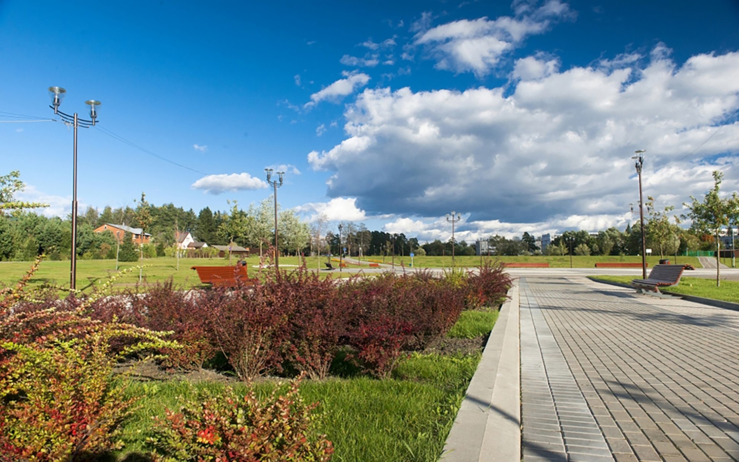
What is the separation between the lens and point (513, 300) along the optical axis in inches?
518

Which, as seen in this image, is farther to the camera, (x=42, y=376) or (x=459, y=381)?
(x=459, y=381)

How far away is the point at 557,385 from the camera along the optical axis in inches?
179

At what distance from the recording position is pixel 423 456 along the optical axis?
8.54 ft

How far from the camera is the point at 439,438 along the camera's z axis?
2863 mm

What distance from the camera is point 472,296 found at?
10.8m

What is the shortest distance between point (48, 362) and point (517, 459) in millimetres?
2810

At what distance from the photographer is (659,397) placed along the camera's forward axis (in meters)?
4.06

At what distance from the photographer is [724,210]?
15.9 meters

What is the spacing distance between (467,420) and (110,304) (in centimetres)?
462

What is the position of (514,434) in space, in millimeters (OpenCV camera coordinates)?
(1049, 1476, 3113)

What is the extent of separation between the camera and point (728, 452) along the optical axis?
113 inches

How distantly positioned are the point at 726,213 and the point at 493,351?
15755 mm

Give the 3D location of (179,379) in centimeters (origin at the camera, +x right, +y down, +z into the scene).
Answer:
(-206, 161, 464)

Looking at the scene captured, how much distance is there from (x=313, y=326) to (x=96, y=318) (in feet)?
8.35

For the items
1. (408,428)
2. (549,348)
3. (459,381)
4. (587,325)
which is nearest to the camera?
(408,428)

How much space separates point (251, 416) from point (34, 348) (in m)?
1.39

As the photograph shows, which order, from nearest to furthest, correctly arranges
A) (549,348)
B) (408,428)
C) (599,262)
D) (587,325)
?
(408,428)
(549,348)
(587,325)
(599,262)

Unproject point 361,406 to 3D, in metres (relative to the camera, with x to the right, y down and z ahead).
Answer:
(-0.06, 1.45, 3.54)

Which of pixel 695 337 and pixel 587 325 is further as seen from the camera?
pixel 587 325

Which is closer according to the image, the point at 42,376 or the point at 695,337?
the point at 42,376

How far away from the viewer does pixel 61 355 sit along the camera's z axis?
96.6 inches

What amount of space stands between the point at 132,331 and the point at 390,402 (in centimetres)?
205
